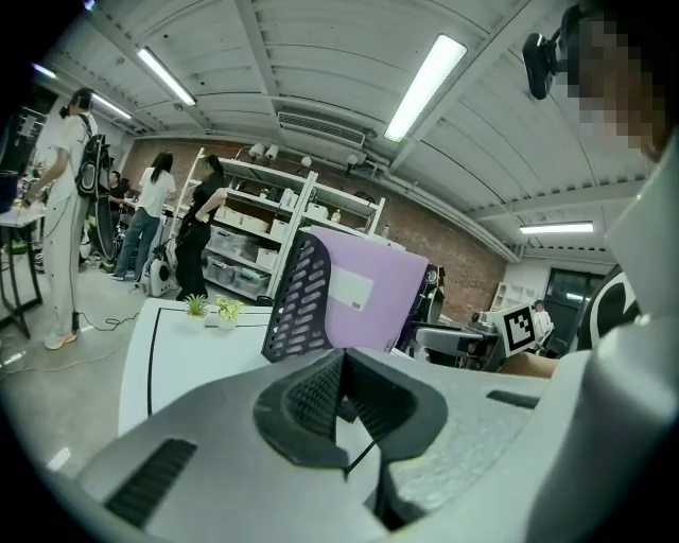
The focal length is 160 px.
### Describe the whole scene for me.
A gripper's jaws are in the foreground over a white table, with a purple folder standing in a dark slotted holder and two small potted plants nearby. Behind them is a workshop-like room with white shelving, a brick wall and bright ceiling lights. Several people are standing or sitting around the room.

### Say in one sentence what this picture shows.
It is a fisheye view past a gripper toward a purple folder in a dark holder on a white table, in a busy room with shelves and people.

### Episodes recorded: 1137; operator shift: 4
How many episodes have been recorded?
1137 episodes

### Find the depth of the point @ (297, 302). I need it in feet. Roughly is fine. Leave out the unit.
1

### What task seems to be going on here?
Handling a folder and a file holder

